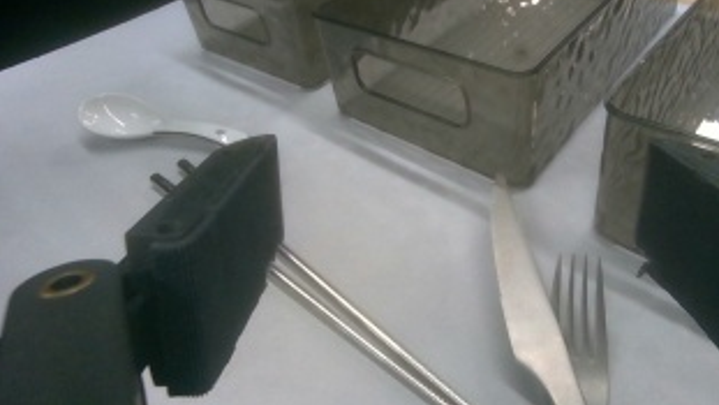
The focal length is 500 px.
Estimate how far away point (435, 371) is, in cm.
20.5
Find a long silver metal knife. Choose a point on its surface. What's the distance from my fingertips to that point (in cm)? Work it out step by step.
Where the fingertips would meet: pixel (452, 159), depth ≈ 11.2 cm
Long silver metal knife: pixel (528, 311), depth ≈ 20.7 cm
Ahead = object depth − fingertip depth = 20.7 − 11.2 = 9.5 cm
Right of the fingertips ≈ 3.9 cm
Down from the fingertips ≈ 6.8 cm
Distance = √(ahead² + right² + down²) = √(9.5² + 3.9² + 6.8²) = 12.3 cm
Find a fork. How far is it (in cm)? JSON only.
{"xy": [586, 343], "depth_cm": 20.6}
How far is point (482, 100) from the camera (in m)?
0.252
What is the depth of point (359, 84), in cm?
31.9
